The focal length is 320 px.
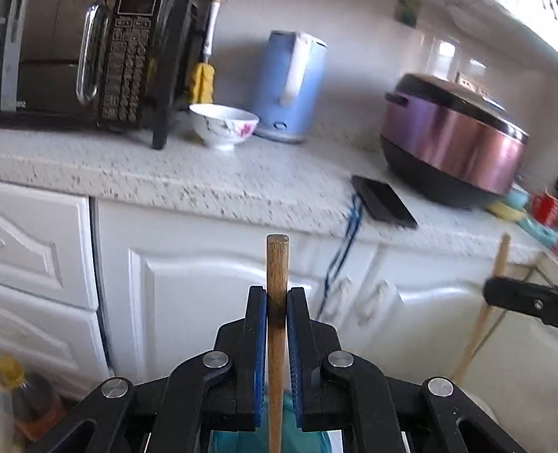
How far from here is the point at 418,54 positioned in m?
0.774

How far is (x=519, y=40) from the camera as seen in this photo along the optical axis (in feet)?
1.895

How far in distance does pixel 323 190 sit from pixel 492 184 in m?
0.335

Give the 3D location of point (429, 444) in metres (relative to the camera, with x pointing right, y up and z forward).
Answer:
(0.034, -0.048, 0.054)

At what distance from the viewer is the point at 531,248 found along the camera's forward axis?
530mm

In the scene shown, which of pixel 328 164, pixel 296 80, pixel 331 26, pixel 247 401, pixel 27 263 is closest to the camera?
pixel 247 401

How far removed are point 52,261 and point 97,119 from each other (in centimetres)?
24.1

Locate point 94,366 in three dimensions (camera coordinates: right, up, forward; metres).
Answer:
(-0.374, -0.288, 0.542)

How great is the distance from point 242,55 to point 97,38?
444 mm

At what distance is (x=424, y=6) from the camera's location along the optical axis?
699mm

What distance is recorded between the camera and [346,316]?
571 millimetres

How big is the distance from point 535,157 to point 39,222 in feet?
4.567

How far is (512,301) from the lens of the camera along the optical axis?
0.519 ft

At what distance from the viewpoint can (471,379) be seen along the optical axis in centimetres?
70.5

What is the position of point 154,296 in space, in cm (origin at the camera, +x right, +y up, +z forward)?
(-20.8, -11.7, 50.7)

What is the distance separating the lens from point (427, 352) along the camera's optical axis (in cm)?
67.4

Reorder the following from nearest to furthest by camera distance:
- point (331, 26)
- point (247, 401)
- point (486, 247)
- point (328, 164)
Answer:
1. point (247, 401)
2. point (486, 247)
3. point (328, 164)
4. point (331, 26)

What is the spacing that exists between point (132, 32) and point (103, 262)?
1.180ft

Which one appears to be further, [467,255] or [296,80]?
[296,80]

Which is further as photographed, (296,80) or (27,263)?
(296,80)

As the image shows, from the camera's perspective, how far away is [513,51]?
2.258 feet

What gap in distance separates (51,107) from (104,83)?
0.113 metres

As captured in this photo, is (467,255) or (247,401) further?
(467,255)
